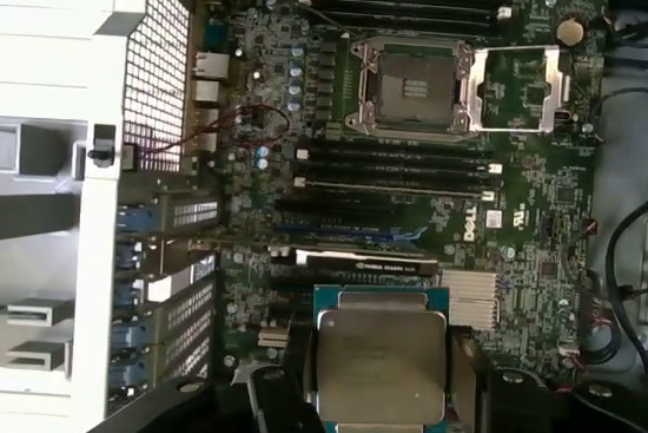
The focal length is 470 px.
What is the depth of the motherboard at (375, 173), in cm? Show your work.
Physical span ~ 29.5 cm
Endpoints: (210, 167), (592, 181)
Apparent span = sqrt((592 - 210)**2 + (181 - 167)**2) = 382 px
Distance from the camera = focal length * physical span / apparent span = 470 * 29.5 / 382 = 36.3 cm
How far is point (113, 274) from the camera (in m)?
0.213
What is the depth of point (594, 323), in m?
0.358
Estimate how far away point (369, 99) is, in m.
0.355
